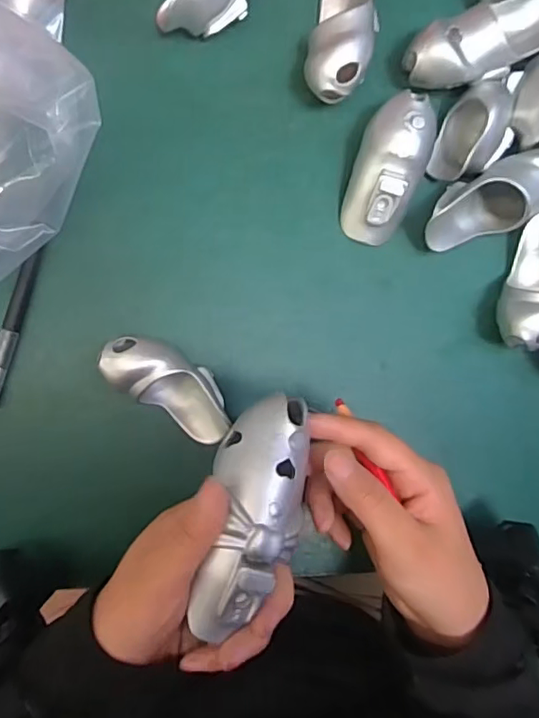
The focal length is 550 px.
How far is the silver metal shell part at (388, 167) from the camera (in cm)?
30.8
